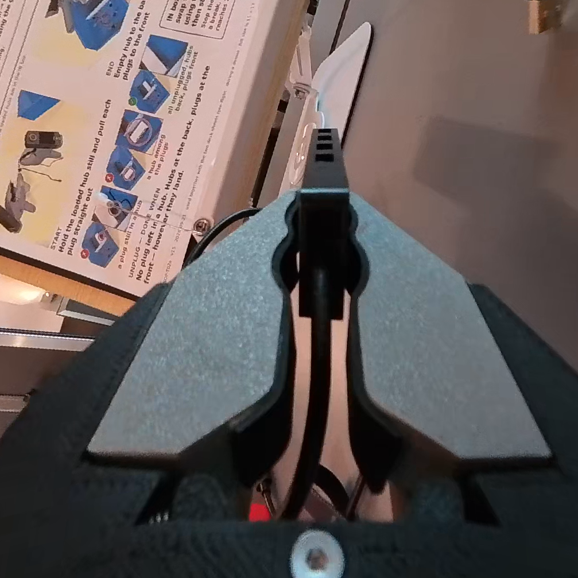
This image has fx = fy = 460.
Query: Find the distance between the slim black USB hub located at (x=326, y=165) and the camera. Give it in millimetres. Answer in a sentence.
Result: It's 120 mm away.
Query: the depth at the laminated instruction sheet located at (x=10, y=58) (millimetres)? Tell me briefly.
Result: Roughly 355 mm from the viewpoint.
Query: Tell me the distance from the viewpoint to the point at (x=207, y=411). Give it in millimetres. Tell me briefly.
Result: Close to 73 mm.
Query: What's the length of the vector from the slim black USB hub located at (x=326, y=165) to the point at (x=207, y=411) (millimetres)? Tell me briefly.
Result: Best guess: 73 mm.
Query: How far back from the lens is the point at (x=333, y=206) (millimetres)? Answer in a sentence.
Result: I'd estimate 101 mm.
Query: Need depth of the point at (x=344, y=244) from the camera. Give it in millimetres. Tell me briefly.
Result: Roughly 104 mm.
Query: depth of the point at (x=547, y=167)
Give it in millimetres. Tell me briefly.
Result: Somewhere near 151 mm.
